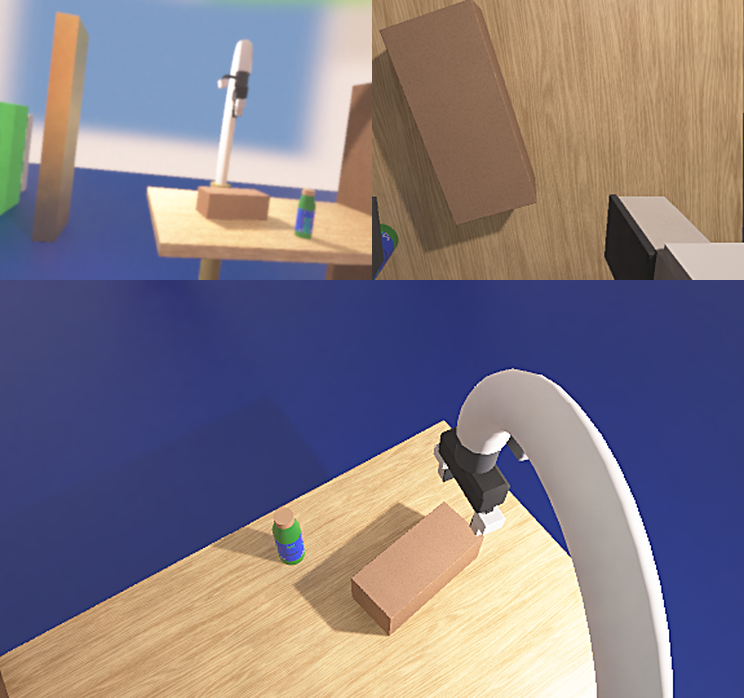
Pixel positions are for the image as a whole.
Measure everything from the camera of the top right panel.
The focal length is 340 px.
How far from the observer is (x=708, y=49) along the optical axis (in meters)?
0.388

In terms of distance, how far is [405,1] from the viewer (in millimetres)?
344

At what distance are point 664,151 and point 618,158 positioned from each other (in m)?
0.054

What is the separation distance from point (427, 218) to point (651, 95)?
0.992 feet

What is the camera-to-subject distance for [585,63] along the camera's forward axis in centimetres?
37.9

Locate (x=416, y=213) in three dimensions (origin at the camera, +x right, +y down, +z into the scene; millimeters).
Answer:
(-175, 91, 403)

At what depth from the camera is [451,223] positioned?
0.410 m

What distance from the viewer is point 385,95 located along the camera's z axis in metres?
0.365

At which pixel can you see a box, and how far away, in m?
(462, 111), 0.306 m

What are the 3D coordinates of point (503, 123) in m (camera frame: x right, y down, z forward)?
(-0.051, -0.015, 0.313)

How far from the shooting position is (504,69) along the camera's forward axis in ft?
1.219

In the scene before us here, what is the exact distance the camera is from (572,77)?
1.250ft

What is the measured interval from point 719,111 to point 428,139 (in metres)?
0.319

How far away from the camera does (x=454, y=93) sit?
301 mm
